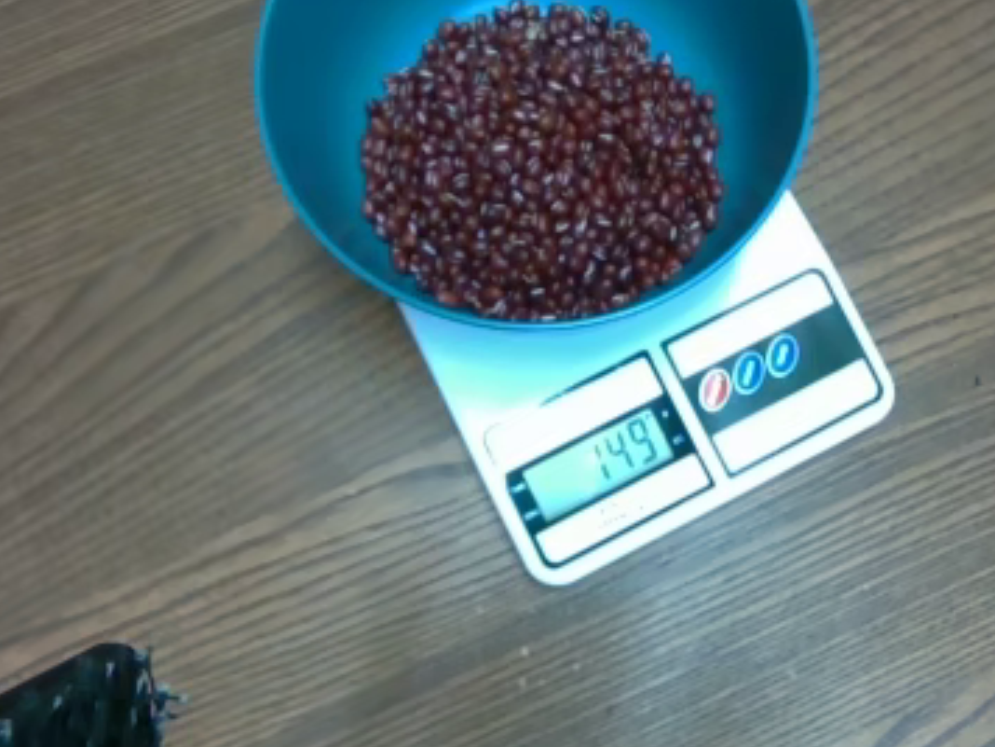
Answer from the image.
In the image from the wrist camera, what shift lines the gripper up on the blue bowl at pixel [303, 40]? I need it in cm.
Shift it 9.4 centimetres to the left and 4.1 centimetres up.
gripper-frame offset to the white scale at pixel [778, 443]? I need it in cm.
In the end effector's frame, the offset from the fingertips to the white scale at pixel [778, 443] is 6.6 centimetres to the right, 9.8 centimetres down and 22.1 centimetres forward.
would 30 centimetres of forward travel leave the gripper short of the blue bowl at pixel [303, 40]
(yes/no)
No
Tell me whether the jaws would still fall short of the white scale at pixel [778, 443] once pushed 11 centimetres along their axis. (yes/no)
Yes
